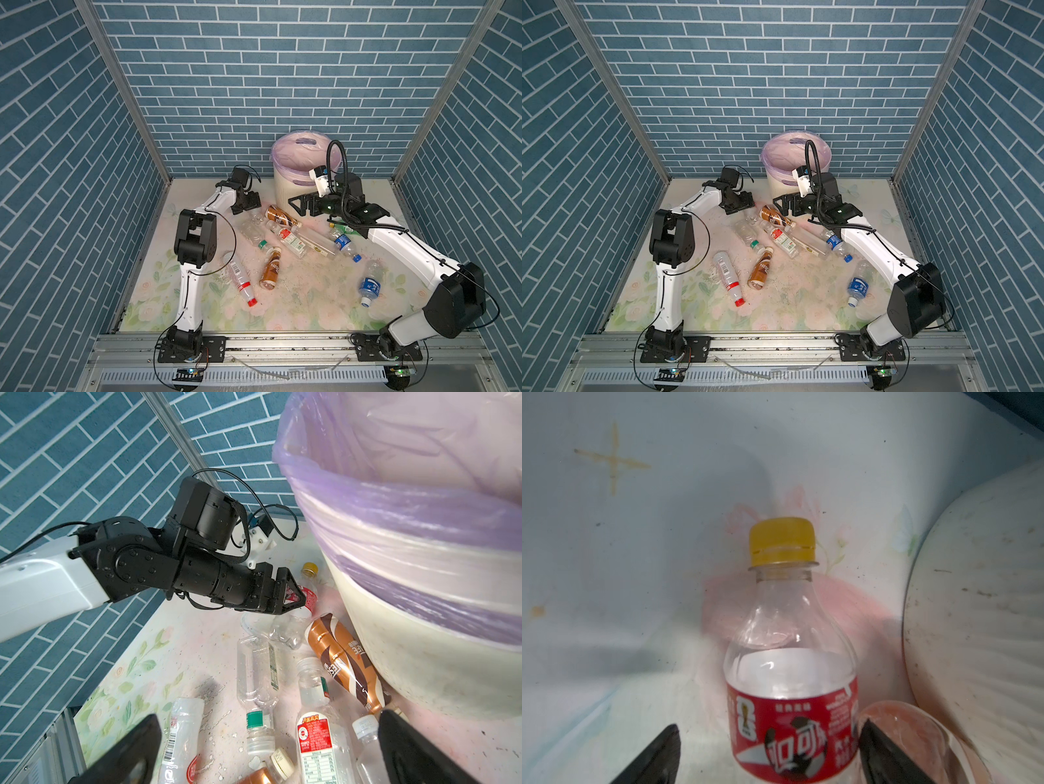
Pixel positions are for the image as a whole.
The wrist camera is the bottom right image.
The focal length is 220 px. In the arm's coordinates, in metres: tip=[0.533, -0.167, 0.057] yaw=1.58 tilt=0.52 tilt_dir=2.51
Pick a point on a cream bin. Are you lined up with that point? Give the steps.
Cream bin: at (1006, 612)
Going straight down, the gripper lands at: (766, 733)
Error right in the image ~ 0.119 m
Error up in the image ~ 0.047 m
Image right, in the arm's axes = (cos(yaw), sin(yaw)) = (cos(1.58), sin(1.58)) = (-0.009, 1.000)
Image up, in the arm's axes = (-sin(yaw), cos(yaw)) = (-1.000, -0.009)
Move = error right * image right + error up * image up = 0.119 * (-0.009, 1.000) + 0.047 * (-1.000, -0.009) = (-0.048, 0.119) m
Goal = tip + move = (0.533, -0.167) + (-0.048, 0.119) = (0.485, -0.048) m
Distance to move = sqrt((-0.048)**2 + 0.119**2) = 0.128 m
Lined up (within 0.02 m)? 0.128 >= 0.02, so no
